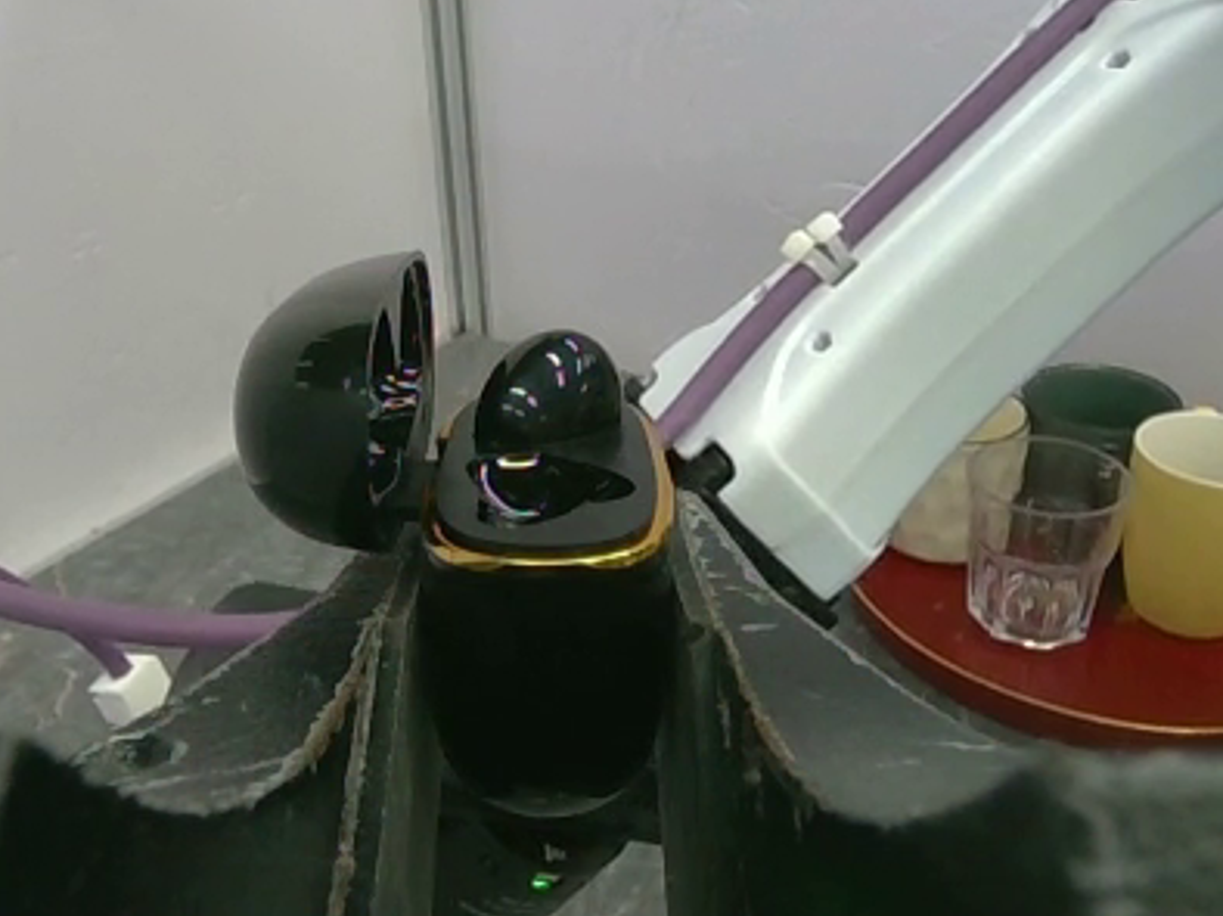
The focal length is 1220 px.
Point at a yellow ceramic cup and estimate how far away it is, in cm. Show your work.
Position in the image: (1218, 476)
Edge pixels: (1200, 638), (1222, 413)
Apparent span = √((1222 - 1200)² + (638 - 413)²) = 226 px
Real span ≈ 12.1 cm
Depth = focal length · real span / apparent span = 1220 · 12.1 / 226 = 65.3 cm
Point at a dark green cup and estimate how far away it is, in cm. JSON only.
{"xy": [1094, 405], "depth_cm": 72.7}
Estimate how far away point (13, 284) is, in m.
0.749
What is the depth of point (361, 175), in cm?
98.3
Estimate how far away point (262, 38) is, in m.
0.871
